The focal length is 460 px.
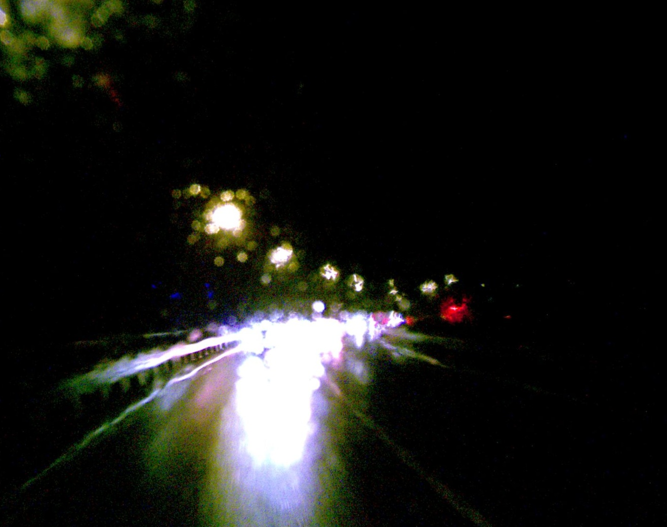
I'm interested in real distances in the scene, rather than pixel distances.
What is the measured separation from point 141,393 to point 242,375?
4.23m

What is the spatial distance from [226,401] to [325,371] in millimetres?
5976

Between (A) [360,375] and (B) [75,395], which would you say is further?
(A) [360,375]

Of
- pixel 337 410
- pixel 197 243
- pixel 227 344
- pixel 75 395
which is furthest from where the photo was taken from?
pixel 197 243

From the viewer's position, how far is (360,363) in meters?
16.5

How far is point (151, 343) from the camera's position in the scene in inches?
794

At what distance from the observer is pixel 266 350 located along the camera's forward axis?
20.4m

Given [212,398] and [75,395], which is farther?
[212,398]

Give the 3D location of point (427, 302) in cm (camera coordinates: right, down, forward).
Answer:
(1544, 662, 8140)

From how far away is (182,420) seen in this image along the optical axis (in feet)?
23.6

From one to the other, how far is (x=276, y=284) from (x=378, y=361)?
206 ft

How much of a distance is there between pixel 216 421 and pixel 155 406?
1938 mm

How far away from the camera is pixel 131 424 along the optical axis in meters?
6.99

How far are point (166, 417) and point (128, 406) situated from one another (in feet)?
4.01

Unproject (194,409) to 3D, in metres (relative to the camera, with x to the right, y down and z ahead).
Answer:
(-2.57, 2.72, 8.16)

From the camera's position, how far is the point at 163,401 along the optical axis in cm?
895

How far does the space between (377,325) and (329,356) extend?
4442cm

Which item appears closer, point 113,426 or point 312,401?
point 113,426

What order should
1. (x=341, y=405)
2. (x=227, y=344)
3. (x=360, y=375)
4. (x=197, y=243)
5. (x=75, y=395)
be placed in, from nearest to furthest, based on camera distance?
(x=75, y=395) → (x=341, y=405) → (x=360, y=375) → (x=227, y=344) → (x=197, y=243)

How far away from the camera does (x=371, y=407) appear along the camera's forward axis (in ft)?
28.3

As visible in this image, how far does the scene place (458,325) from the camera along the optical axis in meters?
25.8

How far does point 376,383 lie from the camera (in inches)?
450

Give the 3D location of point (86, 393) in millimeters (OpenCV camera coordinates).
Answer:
(-3886, 2038, 6615)
